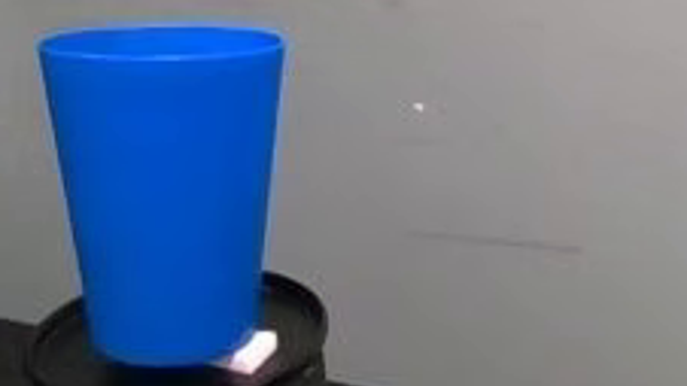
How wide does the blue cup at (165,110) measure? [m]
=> Around 0.048 m.
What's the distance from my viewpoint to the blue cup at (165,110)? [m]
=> Around 0.271 m.
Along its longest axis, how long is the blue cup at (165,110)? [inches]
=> Around 3.5 in.
